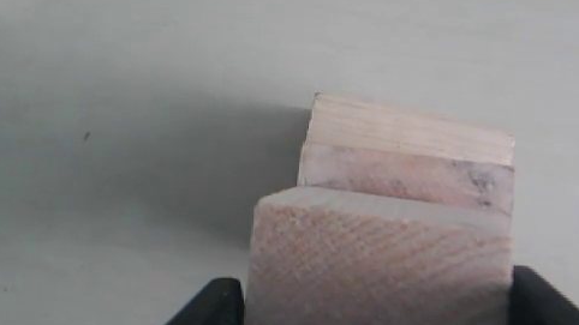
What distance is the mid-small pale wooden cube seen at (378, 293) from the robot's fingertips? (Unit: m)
0.017
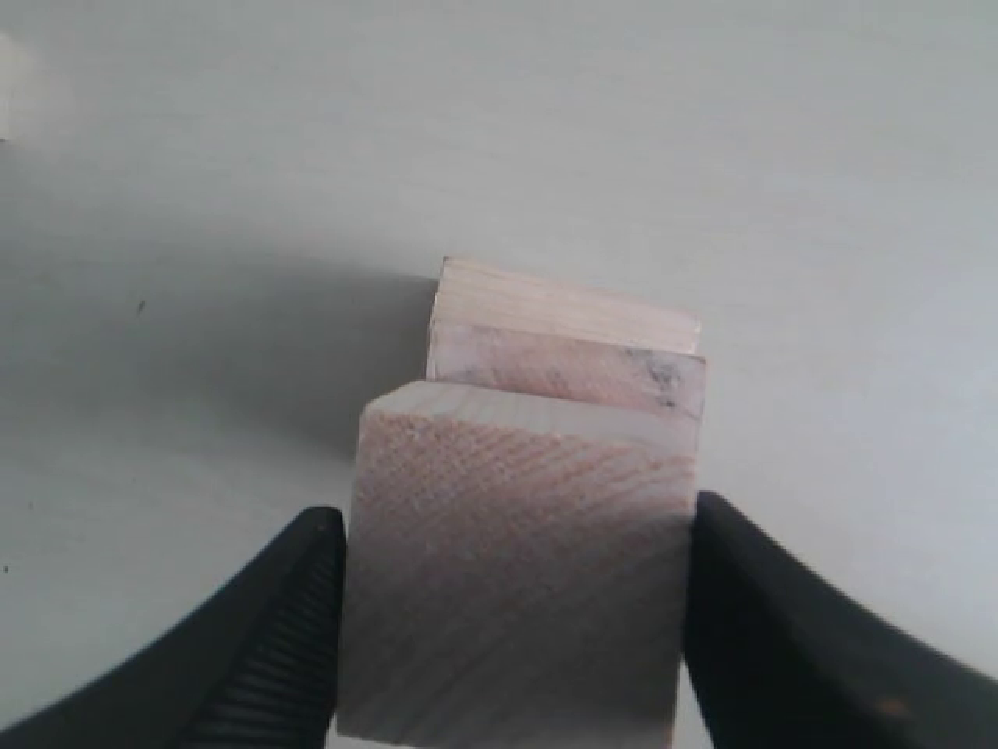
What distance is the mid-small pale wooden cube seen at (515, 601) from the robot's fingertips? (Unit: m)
0.015
